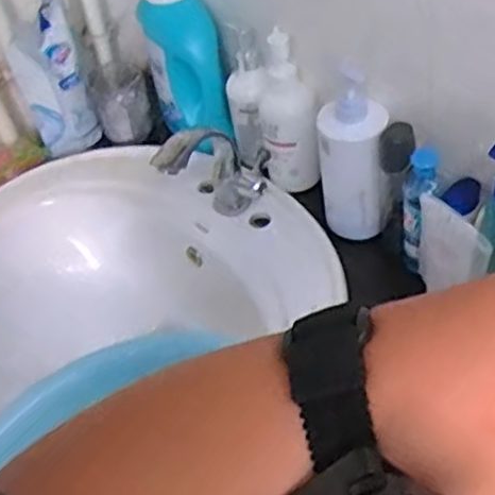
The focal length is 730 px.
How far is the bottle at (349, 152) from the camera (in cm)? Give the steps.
Edges: (350, 65), (356, 241)
True size ≈ 20.8 cm
Size in pixels = √((356 − 350)² + (241 − 65)²) = 176 px
Distance from the camera = focal length × true size ÷ size in pixels = 730 × 20.8 ÷ 176 = 86.3 cm
